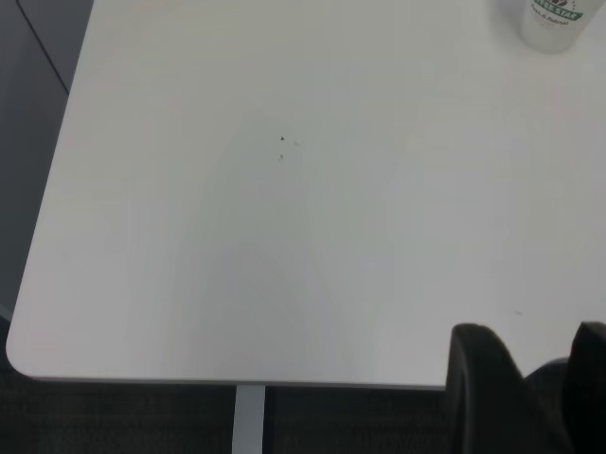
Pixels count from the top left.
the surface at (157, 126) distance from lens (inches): 22.3
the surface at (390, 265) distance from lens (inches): 19.9
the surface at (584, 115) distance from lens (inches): 22.5
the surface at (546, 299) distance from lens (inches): 19.4
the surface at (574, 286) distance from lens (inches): 19.6
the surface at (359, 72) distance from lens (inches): 23.4
